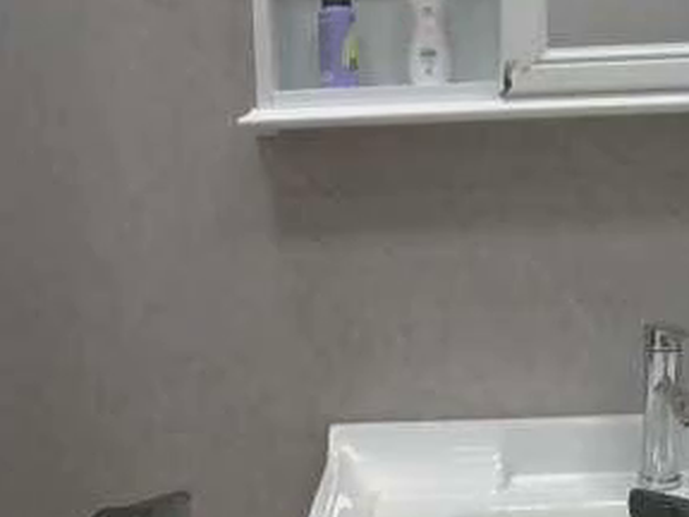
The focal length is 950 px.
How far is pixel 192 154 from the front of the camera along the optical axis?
1.130 meters

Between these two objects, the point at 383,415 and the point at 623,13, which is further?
the point at 383,415

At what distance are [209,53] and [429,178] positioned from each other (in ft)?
0.975

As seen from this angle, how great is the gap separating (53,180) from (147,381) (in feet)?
0.875

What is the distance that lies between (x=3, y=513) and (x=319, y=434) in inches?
16.26

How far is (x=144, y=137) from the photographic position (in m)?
1.132

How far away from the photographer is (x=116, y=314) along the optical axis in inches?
45.22

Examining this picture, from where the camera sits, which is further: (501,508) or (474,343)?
(474,343)

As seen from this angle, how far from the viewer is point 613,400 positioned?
3.687ft

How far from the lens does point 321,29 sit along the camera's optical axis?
104.6cm

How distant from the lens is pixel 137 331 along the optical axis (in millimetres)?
1149

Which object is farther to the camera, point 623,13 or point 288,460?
point 288,460

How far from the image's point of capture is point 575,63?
1003 millimetres

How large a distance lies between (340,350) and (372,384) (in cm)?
5.5

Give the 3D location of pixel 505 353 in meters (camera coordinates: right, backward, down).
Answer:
(0.194, -1.127, 0.114)

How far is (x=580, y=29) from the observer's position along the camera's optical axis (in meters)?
1.040

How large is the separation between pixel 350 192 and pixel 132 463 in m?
0.427

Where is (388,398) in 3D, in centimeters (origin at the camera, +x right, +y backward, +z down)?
(5.4, -113.9, 17.0)

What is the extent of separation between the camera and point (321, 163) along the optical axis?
3.684 feet

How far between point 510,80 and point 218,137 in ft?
1.150

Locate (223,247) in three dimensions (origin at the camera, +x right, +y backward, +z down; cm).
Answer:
(-14.4, -113.6, -1.2)
